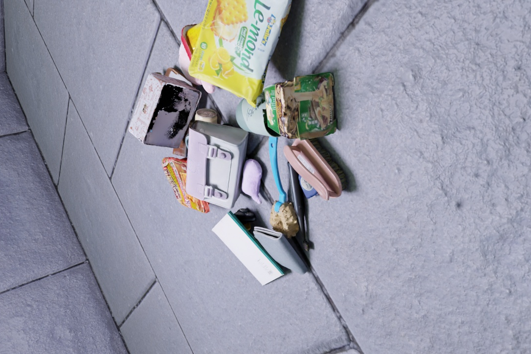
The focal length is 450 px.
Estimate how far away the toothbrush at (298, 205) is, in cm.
100.8
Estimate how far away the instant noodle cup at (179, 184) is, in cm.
131.3
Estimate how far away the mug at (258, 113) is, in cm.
97.7
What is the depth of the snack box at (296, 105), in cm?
87.6
